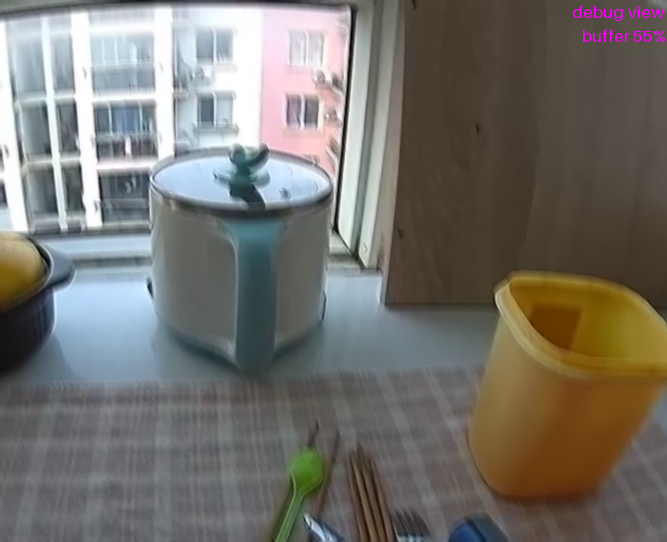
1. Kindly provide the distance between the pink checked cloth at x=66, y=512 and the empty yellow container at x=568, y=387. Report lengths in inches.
Somewhere around 13.5 inches.
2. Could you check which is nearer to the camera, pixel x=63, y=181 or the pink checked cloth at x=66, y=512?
The pink checked cloth at x=66, y=512 is nearer.
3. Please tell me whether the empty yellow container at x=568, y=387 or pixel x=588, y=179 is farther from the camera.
I'd go with pixel x=588, y=179.
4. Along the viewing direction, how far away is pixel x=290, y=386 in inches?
Looks like 19.0 inches.
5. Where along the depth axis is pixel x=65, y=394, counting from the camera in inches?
Somewhere near 16.9 inches.
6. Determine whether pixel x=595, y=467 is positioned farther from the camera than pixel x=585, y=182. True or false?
false
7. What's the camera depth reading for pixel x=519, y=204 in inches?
The camera is 24.7 inches from pixel x=519, y=204.
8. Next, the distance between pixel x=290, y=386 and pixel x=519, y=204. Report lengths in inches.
That's roughly 13.4 inches.
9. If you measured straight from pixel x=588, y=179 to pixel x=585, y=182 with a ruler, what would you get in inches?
Close to 0.2 inches.
